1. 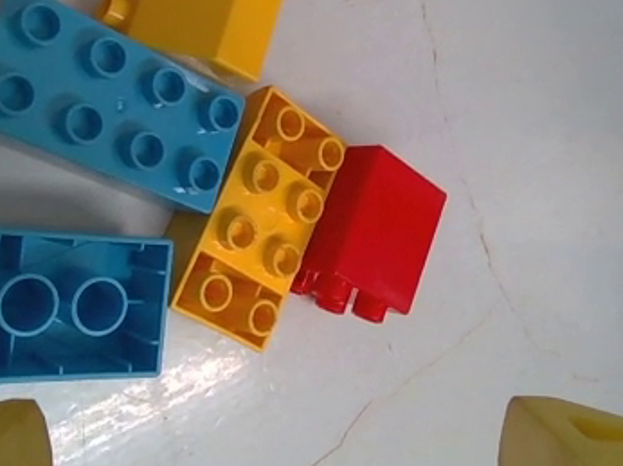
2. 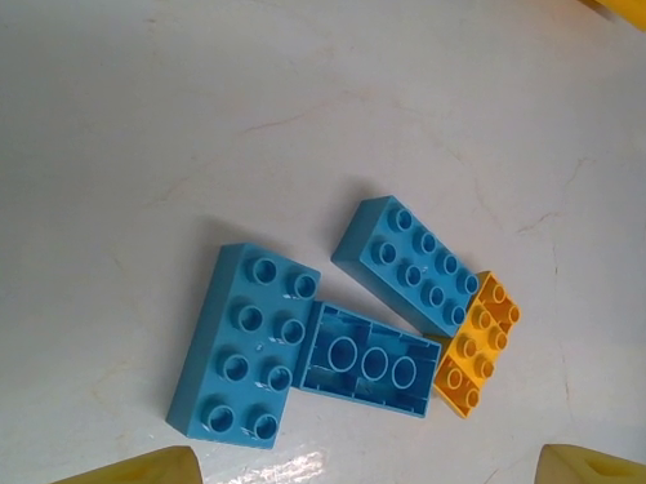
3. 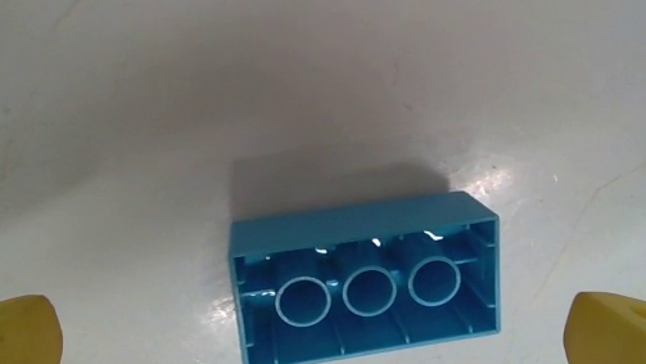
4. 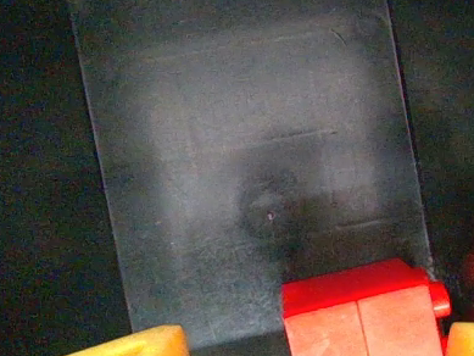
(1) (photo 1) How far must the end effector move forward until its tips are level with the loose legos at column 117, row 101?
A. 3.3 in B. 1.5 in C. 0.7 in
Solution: A. 3.3 in
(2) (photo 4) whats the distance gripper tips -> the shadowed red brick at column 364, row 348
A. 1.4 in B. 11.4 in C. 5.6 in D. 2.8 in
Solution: A. 1.4 in
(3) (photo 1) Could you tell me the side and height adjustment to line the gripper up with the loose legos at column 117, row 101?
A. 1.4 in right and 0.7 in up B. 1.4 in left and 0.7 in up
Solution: B. 1.4 in left and 0.7 in up
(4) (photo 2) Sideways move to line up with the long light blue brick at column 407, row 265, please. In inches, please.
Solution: 0.7 in right.
